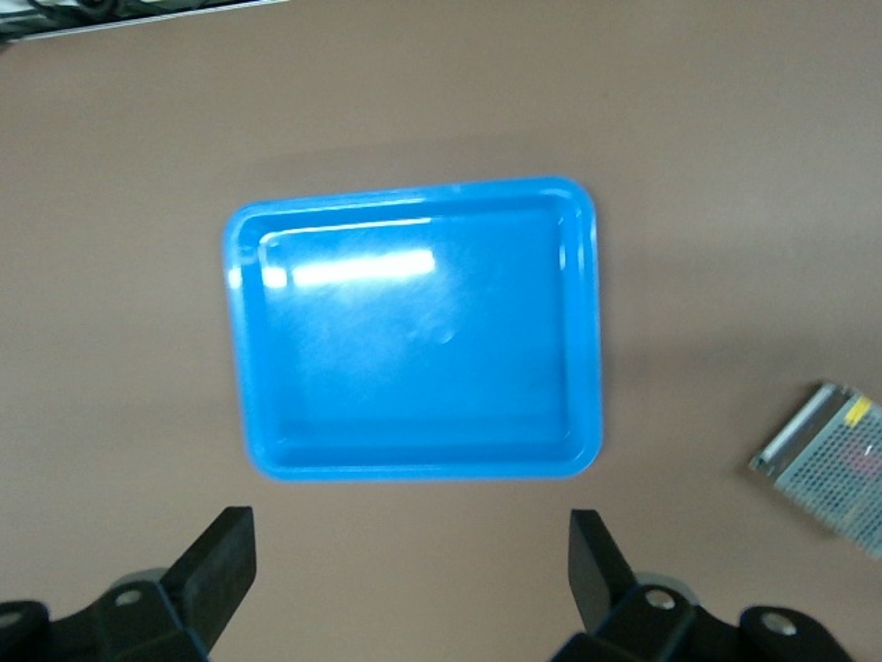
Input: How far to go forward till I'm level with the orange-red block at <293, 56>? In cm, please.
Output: There isn't an orange-red block in this view.
